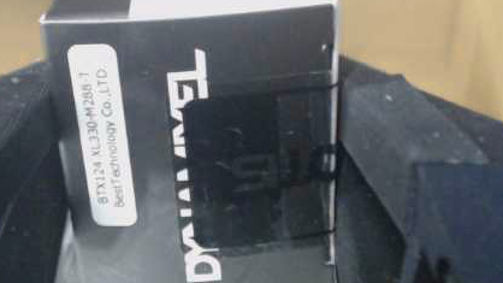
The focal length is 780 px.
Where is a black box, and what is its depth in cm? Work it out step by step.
Pixel: (191, 40)
Edge pixels: (57, 108), (335, 108)
Apparent size = 335 - 57 = 278 px
Actual size ≈ 4.7 cm
Depth = focal length × actual size / apparent size = 780 × 4.7 / 278 = 13.2 cm
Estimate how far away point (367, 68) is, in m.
0.138
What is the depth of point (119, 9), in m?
0.127
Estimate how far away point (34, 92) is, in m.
0.123
